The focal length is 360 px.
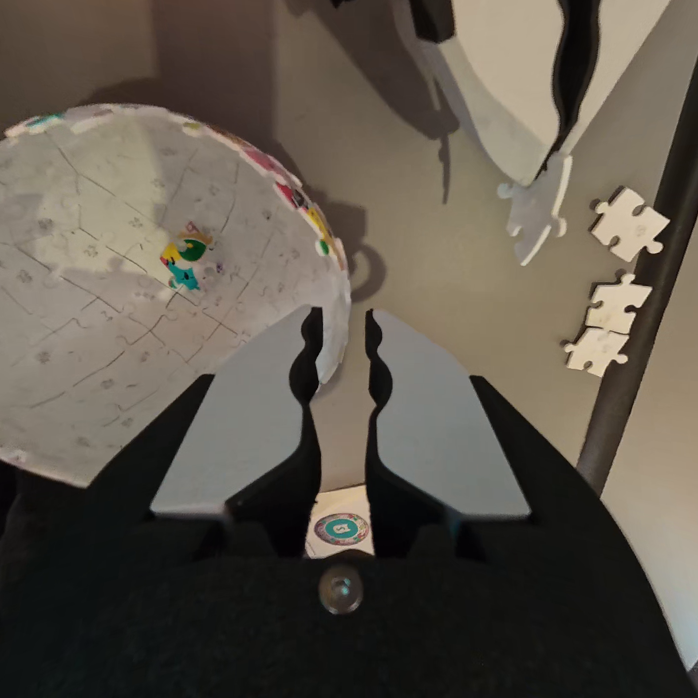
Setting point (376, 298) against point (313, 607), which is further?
point (376, 298)

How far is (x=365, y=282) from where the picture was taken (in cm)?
20.2

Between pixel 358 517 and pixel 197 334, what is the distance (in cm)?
20.0

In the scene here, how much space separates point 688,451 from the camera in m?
0.253

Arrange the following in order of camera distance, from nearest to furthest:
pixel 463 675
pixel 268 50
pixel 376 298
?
pixel 463 675, pixel 268 50, pixel 376 298

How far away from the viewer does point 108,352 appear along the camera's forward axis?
6.54 inches

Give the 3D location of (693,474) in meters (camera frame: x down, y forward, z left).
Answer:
(0.090, 0.263, -0.249)

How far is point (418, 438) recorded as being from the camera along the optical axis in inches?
3.03

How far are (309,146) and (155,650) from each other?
7.26 inches

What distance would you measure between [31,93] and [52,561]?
212 millimetres

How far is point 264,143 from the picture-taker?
0.557ft

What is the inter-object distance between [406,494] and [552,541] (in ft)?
0.080

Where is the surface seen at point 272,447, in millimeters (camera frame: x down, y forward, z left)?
(20, 74, 16)

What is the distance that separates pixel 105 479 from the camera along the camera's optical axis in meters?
0.067

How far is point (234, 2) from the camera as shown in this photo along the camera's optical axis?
14.5 cm

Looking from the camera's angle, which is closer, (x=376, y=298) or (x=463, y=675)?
(x=463, y=675)

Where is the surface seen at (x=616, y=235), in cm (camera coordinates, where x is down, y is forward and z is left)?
(-5.8, 18.4, -13.8)

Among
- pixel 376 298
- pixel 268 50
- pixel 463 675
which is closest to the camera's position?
pixel 463 675

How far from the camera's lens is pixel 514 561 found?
5.7 cm

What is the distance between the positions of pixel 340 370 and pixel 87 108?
0.170 m

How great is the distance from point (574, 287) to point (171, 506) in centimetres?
21.7

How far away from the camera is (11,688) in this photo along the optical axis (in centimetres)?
4.4

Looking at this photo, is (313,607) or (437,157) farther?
(437,157)
